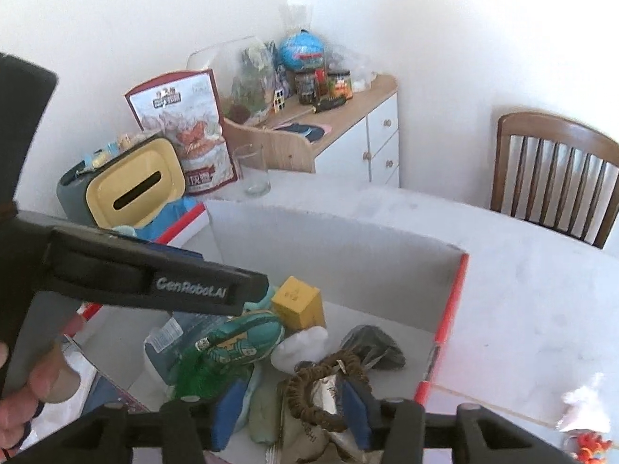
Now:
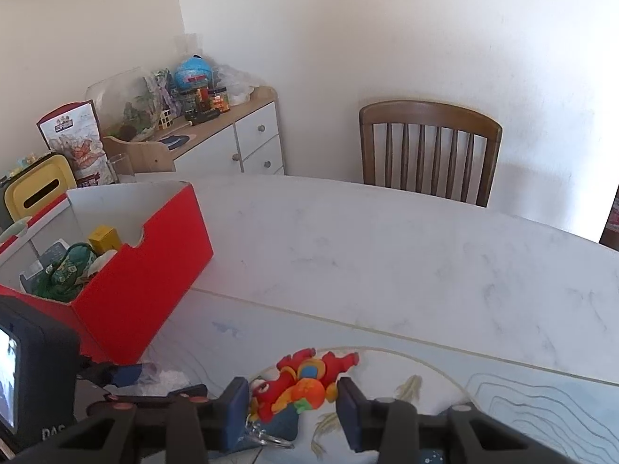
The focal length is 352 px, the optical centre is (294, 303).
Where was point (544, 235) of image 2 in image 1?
out of view
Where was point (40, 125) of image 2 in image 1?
[129, 97]
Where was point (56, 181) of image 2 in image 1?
[158, 173]
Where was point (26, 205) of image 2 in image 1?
[116, 205]
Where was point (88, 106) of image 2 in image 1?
[205, 78]
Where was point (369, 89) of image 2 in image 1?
[504, 94]
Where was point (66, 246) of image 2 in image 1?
hidden
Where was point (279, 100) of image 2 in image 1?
[401, 91]
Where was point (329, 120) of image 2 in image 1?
[456, 121]
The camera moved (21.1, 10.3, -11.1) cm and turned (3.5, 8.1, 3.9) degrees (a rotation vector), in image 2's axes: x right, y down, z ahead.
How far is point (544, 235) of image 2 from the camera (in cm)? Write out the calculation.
Match in image 1: out of view, so can't triangulate
Depth: about 41.7 cm
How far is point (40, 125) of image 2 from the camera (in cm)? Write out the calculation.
Match in image 1: (129, 97)
Lens distortion: too large to triangulate
Depth: about 57.4 cm
